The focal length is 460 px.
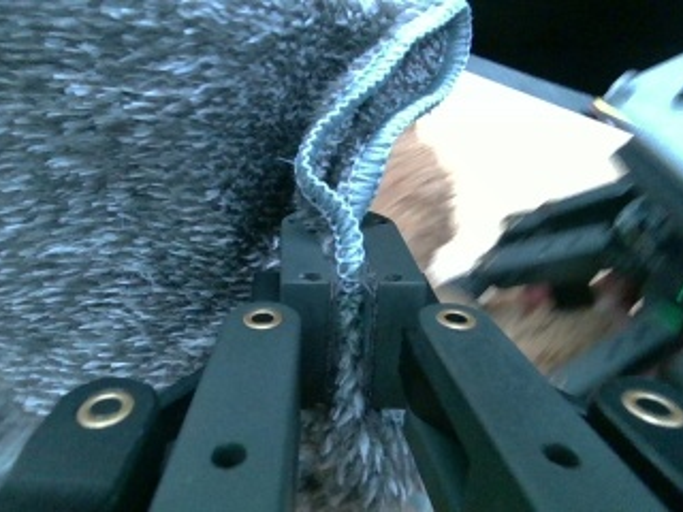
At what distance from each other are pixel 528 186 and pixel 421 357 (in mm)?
318

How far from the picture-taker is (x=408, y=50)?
0.115 meters

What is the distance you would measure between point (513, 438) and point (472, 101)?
0.412 meters

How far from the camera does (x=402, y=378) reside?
0.285 ft

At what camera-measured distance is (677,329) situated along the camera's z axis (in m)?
0.159

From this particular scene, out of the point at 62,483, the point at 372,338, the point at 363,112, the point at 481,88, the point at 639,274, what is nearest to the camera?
the point at 62,483

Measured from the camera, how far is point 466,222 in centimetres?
33.3

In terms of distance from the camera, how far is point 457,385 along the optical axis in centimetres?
6.4

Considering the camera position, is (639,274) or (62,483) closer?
(62,483)

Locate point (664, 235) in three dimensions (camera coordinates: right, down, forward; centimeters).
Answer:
(10.7, -0.7, 16.3)

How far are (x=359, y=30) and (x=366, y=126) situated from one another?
0.029 m

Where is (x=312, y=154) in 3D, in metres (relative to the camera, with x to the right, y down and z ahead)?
(-0.007, -0.023, 0.103)

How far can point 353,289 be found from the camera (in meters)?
0.093

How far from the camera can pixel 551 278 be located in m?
0.197

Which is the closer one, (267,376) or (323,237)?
(267,376)

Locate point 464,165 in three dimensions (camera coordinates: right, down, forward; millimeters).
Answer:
(95, -71, 371)

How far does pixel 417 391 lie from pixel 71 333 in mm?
134

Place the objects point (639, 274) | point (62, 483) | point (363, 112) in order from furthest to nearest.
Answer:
point (639, 274)
point (363, 112)
point (62, 483)

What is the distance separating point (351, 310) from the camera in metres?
0.093

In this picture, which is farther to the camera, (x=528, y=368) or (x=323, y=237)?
(x=323, y=237)

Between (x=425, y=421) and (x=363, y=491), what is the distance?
2.1 centimetres

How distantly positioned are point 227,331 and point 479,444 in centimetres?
4.0

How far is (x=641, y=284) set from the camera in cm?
17.4
